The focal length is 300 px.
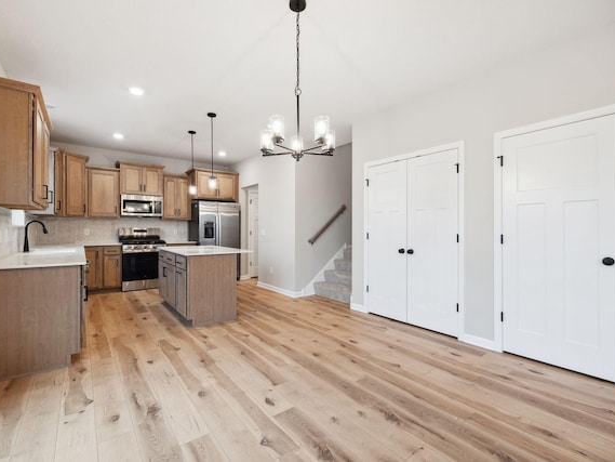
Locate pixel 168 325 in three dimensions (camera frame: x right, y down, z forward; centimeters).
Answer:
(-174, 117, 371)

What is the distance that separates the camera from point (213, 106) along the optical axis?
3896 millimetres

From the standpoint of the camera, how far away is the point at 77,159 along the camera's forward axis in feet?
17.2

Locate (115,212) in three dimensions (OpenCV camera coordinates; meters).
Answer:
(-3.73, -0.36, 5.75)

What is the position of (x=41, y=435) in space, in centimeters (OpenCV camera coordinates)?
(-153, 118, 170)

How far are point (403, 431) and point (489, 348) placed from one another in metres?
1.76

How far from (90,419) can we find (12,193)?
1845 mm

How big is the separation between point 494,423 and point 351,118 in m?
3.71

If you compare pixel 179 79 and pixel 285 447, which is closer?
pixel 285 447

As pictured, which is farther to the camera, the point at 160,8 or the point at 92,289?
the point at 92,289

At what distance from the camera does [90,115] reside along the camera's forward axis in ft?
13.6

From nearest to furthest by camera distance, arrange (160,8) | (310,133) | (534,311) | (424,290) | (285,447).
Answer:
1. (285,447)
2. (160,8)
3. (534,311)
4. (424,290)
5. (310,133)

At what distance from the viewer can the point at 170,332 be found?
3.45 meters

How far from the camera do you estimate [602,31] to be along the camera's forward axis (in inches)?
95.2

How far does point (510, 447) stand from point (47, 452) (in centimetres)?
251

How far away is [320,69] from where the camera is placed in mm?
3009

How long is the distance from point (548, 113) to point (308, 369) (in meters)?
3.06

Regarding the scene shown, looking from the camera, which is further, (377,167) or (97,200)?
(97,200)

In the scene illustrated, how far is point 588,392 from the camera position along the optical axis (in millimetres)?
2273

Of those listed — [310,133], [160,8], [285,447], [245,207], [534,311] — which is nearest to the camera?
[285,447]

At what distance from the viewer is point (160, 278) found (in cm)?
480

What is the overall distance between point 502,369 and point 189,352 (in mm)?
2836

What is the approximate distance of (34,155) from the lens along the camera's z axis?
2418mm
